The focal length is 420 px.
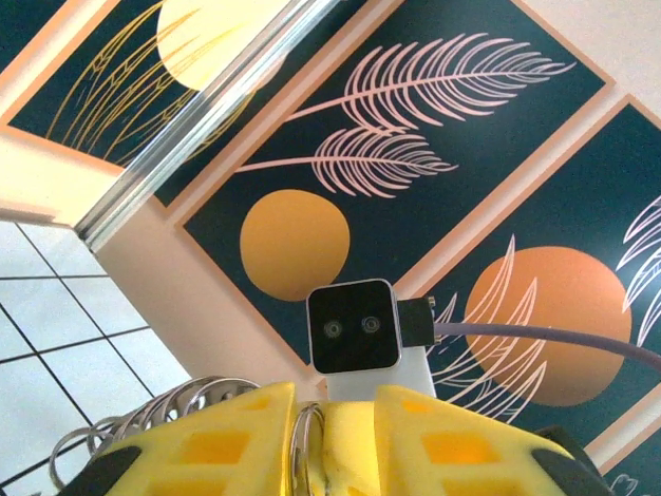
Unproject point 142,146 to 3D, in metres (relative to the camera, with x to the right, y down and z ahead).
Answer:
(-0.299, -0.161, 0.659)

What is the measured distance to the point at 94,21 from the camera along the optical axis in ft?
1.463

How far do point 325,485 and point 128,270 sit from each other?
0.697m

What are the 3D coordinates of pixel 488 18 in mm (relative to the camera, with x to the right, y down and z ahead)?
(240, -349, 632)

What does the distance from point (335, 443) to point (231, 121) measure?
2.180 feet

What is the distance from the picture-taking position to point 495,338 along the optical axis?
61.1 centimetres

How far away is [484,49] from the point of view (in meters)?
0.630

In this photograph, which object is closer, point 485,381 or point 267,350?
point 485,381

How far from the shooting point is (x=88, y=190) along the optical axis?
0.643 metres

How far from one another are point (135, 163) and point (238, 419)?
0.688 metres

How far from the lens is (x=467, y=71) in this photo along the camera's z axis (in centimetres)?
63.3

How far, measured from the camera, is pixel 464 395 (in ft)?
2.015

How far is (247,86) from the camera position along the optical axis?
67.4 centimetres

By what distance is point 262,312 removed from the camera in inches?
26.22

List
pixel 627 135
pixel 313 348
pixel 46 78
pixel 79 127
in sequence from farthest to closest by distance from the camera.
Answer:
pixel 627 135 > pixel 79 127 > pixel 46 78 > pixel 313 348

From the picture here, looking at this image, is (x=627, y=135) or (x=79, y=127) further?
(x=627, y=135)

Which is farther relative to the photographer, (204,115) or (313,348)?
(204,115)

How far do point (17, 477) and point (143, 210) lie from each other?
0.467 metres

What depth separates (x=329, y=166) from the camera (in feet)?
2.164

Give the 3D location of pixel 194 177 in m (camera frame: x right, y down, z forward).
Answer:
(-0.226, -0.117, 0.694)

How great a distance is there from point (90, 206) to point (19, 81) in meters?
0.270

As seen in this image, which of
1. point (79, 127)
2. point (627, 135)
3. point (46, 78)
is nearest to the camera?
point (46, 78)

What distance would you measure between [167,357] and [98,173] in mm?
299
